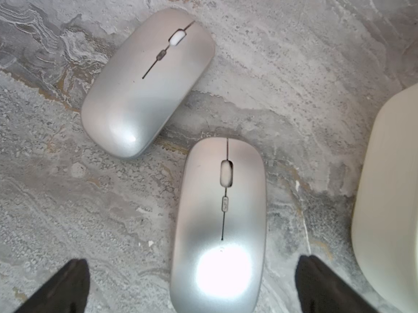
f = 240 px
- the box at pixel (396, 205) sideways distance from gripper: 10 cm to the right.
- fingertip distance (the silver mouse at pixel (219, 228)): 6 cm.
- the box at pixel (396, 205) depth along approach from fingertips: 3 cm.
